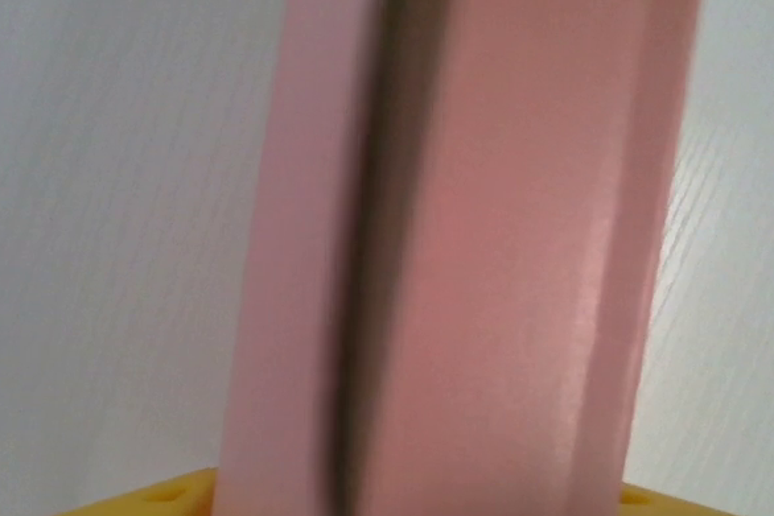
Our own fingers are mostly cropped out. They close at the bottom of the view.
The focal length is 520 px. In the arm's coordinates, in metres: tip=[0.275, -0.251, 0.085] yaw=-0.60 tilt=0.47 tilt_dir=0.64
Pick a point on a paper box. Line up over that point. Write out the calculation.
Paper box: at (480, 318)
Spot straight below the gripper: (406, 495)
Gap right in the picture: about 0.005 m
Gap up in the picture: about 0.033 m
Picture right, in the arm's axes = (cos(yaw), sin(yaw)) = (cos(-0.60), sin(-0.60)) = (0.825, -0.565)
Picture up, in the arm's axes = (-sin(yaw), cos(yaw)) = (0.565, 0.825)
Move = gap right * picture right + gap up * picture up = 0.005 * (0.825, -0.565) + 0.033 * (0.565, 0.825) = (0.023, 0.024) m
Goal = tip + move = (0.275, -0.251) + (0.023, 0.024) = (0.298, -0.227) m
Distance to move = sqrt(0.023^2 + 0.024^2) = 0.033 m
Lined up before moving (within 0.02 m)? 0.033 >= 0.02, so no
